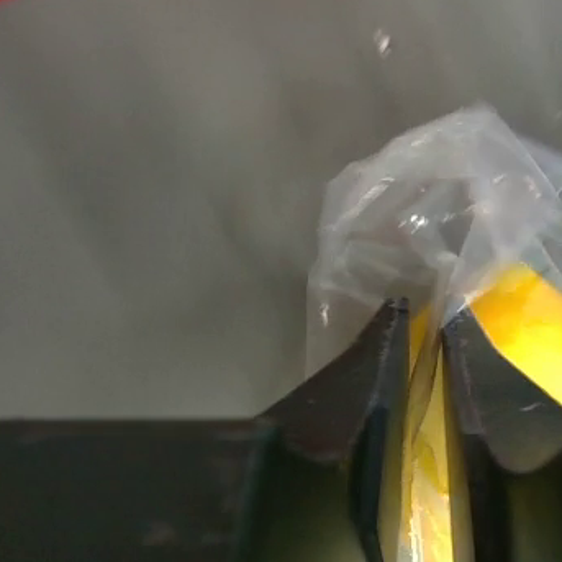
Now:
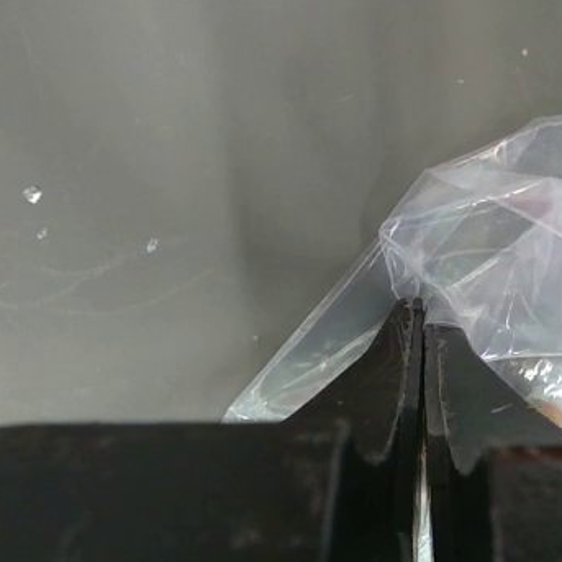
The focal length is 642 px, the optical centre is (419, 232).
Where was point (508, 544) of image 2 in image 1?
on the gripper
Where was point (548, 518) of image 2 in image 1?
on the gripper
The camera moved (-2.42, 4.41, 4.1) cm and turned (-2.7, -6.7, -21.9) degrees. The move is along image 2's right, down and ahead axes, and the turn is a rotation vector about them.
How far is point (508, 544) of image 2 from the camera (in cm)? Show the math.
In image 1: it moves with the camera, so can't triangulate
Depth ≈ 3.1 cm
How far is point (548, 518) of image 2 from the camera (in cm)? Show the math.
In image 1: it moves with the camera, so can't triangulate
Depth ≈ 3.1 cm
